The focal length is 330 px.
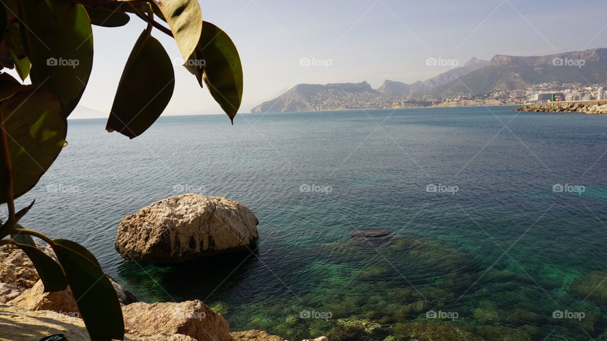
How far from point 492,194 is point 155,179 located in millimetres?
27553

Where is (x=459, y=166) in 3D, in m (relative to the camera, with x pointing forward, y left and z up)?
(32.34, -15.11, 0.40)

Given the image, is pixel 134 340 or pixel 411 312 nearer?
pixel 134 340

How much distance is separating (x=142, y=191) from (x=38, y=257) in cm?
2700

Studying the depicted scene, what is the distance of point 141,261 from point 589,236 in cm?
2042

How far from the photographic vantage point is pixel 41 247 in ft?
26.3

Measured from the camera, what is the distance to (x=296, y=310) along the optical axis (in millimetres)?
10852

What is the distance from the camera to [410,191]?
79.1 ft

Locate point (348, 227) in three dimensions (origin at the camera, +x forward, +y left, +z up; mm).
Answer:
(17562, -2380, -3012)

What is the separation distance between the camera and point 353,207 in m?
20.8

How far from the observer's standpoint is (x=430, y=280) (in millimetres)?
12367

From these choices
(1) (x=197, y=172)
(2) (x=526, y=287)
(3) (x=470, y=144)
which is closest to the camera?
(2) (x=526, y=287)

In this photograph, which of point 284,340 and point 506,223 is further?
point 506,223

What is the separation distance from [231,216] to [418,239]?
349 inches

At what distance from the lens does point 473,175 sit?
93.1ft

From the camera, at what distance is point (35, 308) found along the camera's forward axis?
5.70 m

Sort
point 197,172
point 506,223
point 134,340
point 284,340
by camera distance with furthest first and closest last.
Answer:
point 197,172 > point 506,223 > point 284,340 > point 134,340

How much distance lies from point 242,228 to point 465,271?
943 cm

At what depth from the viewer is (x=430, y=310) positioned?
34.6ft

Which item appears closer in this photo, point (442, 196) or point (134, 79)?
point (134, 79)

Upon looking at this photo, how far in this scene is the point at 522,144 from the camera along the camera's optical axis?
44781 millimetres

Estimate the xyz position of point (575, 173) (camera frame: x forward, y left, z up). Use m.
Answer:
(27.44, -22.33, -0.23)

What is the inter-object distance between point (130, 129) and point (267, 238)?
15.5 meters
